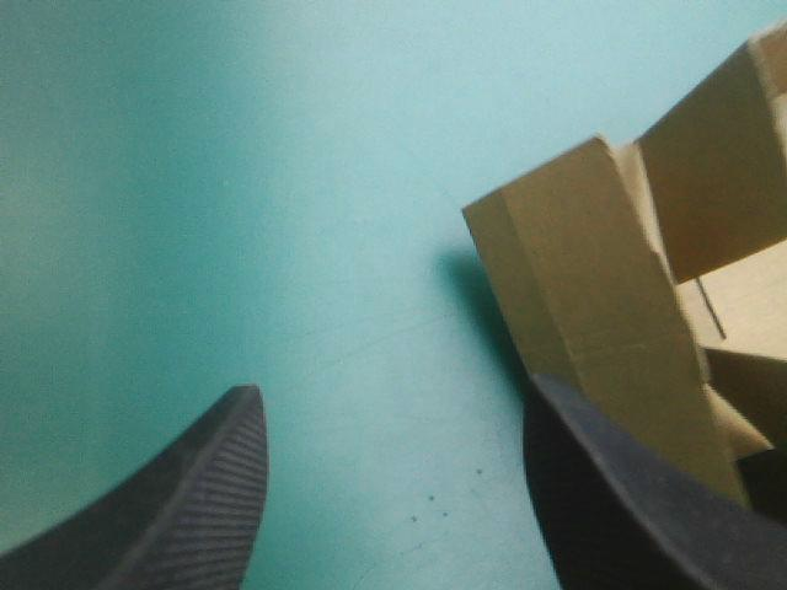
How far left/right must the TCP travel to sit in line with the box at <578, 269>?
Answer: Right by 9 centimeters
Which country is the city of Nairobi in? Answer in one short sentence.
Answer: Nairobi is in Kenya.
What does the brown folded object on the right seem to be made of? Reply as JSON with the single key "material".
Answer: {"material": "cardboard"}
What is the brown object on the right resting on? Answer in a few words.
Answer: A blue-green surface
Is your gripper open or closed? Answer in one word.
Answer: Open
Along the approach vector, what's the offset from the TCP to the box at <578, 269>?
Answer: 16 centimeters
